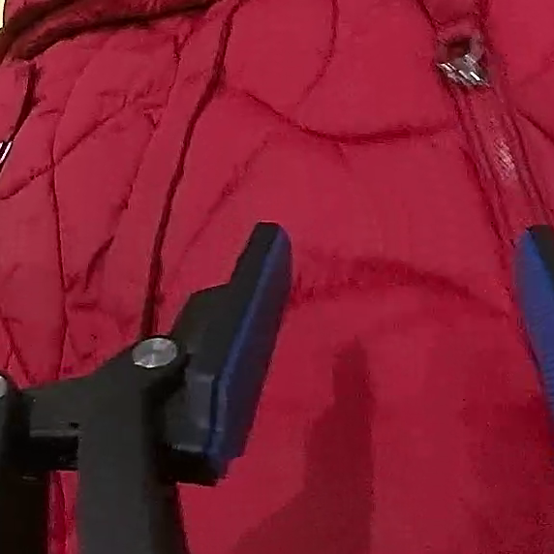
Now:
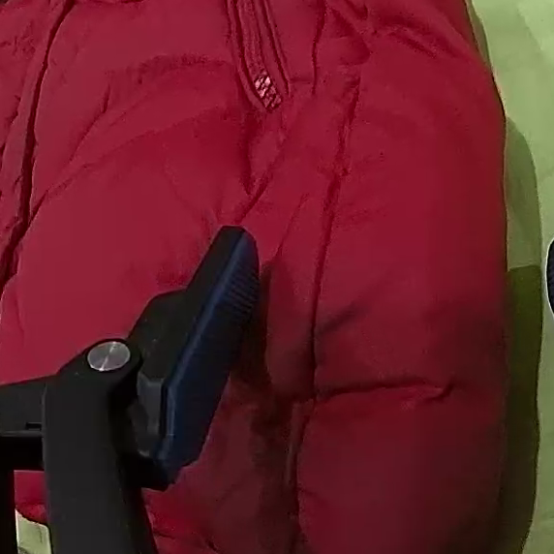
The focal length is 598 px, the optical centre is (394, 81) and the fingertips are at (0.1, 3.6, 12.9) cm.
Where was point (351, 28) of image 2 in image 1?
out of view
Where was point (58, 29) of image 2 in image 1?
[200, 119]
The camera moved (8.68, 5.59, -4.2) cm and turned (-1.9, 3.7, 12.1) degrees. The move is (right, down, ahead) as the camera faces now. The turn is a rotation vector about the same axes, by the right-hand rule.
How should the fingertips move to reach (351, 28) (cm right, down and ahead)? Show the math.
Match in image 1: out of view, so can't triangulate
Depth by eye ~ 16.5 cm
Right of the camera = (x - centre x) * depth / focal length = (351 - 394) * 16.5 / 598 = -1.2 cm
Down from the camera = (y - centre y) * depth / focal length = (28 - 81) * 16.5 / 598 = -1.5 cm
From the fingertips = (right, down, depth) - fingertips = (-1.2, -1.5, 16.5) - (0.1, 3.6, 12.9) = (-1.3, -5.1, 3.6) cm
Between the fingers? no
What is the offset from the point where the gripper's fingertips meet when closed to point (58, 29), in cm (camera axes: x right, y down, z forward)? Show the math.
Match in image 1: (200, 119)
Lens distortion: too large to triangulate
Depth by eye ~ 29.1 cm
Right of the camera ~ -18.5 cm
Down from the camera ~ -2.9 cm
From the fingertips = (right, down, depth) - fingertips = (-18.5, -2.9, 29.1) - (0.1, 3.6, 12.9) = (-18.6, -6.5, 16.2) cm
Between the fingers? no
